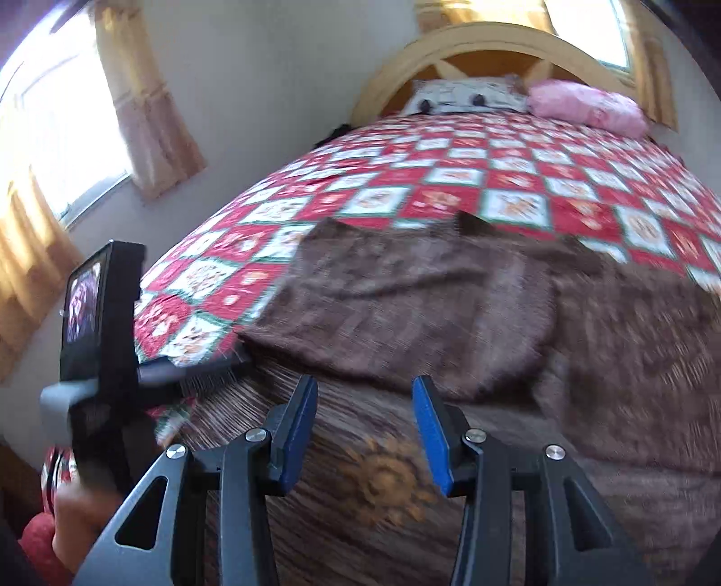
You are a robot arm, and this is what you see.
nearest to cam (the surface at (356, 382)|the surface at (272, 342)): surface at (356, 382)
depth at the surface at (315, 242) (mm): 273
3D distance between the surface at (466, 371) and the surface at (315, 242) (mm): 193
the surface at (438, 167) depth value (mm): 416
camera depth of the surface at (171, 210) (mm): 1105
